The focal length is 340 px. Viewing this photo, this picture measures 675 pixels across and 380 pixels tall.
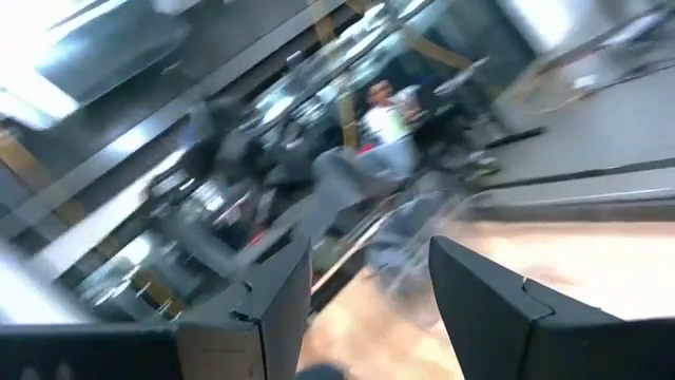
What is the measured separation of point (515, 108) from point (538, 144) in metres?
1.34

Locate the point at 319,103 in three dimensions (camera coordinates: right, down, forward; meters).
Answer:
(-0.292, -1.017, 3.995)

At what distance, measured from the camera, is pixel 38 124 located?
3.13 metres

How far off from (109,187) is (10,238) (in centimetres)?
91.3

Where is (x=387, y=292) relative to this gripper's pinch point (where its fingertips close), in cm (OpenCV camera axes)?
(5.2, 12.6, 37.7)

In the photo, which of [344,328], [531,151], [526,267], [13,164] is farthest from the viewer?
[13,164]

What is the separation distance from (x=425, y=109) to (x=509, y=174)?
0.89 m

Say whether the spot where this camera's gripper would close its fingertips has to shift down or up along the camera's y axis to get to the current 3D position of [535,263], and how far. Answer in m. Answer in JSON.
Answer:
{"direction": "down", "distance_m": 0.066}

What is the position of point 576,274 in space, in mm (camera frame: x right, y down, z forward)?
(234, 85, 341)

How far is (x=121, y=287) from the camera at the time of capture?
11.080 feet

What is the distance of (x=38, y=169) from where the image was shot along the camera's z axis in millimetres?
3262

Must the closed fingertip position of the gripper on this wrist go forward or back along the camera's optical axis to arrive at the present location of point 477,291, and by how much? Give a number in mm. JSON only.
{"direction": "back", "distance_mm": 33}

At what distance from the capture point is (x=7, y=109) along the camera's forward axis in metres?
2.97

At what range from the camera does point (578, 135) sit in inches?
96.48

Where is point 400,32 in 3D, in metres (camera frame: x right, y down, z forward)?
(0.697, -1.968, 4.218)

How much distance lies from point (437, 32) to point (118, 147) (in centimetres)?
391.8

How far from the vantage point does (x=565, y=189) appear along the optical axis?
203.0 centimetres

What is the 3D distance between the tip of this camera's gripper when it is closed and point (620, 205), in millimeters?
379

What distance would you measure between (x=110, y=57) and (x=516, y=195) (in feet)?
12.64

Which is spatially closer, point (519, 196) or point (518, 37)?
point (519, 196)

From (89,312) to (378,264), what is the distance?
153.38 inches

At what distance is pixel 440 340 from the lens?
0.41m

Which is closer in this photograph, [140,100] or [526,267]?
[526,267]

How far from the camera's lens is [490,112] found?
350.3 cm

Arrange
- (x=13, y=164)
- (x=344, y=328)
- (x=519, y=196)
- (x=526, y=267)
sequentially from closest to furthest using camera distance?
(x=526, y=267) < (x=344, y=328) < (x=519, y=196) < (x=13, y=164)

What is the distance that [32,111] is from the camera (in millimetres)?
3050

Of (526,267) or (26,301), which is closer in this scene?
(526,267)
